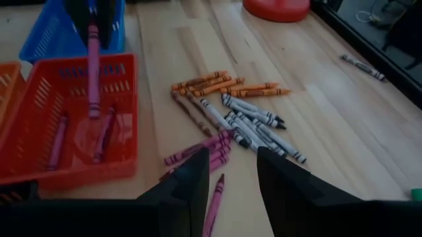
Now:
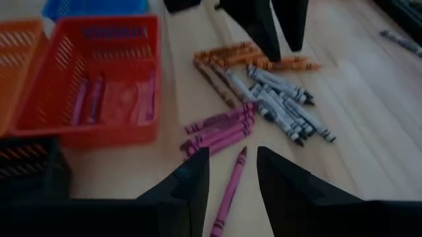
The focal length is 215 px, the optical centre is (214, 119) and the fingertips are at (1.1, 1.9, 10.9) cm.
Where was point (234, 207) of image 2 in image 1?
[216, 232]
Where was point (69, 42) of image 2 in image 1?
[46, 82]
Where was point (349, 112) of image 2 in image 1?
[318, 134]
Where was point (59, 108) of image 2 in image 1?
[37, 149]
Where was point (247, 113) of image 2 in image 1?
[223, 141]
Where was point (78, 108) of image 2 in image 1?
[57, 147]
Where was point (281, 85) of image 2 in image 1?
[254, 112]
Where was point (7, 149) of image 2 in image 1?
out of view
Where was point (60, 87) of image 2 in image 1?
[38, 128]
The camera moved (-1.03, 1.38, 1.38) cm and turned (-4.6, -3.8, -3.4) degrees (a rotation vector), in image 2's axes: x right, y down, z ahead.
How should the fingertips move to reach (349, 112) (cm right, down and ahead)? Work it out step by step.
Same point in image 1: (318, 134)
Lens distortion: small, but the parallax is too slight for a reliable depth
Depth by eye ≈ 25.6 cm
Right of the camera ≈ 16.3 cm
Down from the camera ≈ -0.8 cm
From the fingertips = (right, down, depth) − fingertips = (16.3, -0.8, 25.6) − (1.1, 1.9, 10.9) = (15.2, -2.7, 14.7) cm
If I closed now, would that point be between the fingertips? no
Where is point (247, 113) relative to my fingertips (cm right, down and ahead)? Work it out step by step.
Same point in image 1: (223, 141)
Lens distortion: small
With the camera's turn undone = (223, 141) rotated by (4.6, 3.8, 3.4) degrees = (236, 125)
Shift in y = 125 − 113 = 12 px
Pixels from centre = 125 − 119 = 6 px
Depth = (focal length × move down − pixels from centre × move ahead) / shift = (215 × 1.38 − 6 × 1.38) / 12 = (296.7 − 8.28) / 12 = 288.42 / 12 = 24.0 cm
Right of the camera = (x − centre x) × depth / focal length = (247 − 214) × 24.0 / 215 = 3.7 cm
Down from the camera = (y − centre y) × depth / focal length = (113 − 119) × 24.0 / 215 = -0.7 cm
From the fingertips = (right, down, depth) − fingertips = (3.7, -0.7, 24.0) − (1.1, 1.9, 10.9) = (2.6, -2.6, 13.1) cm
If I closed now, would that point be between the fingertips? no
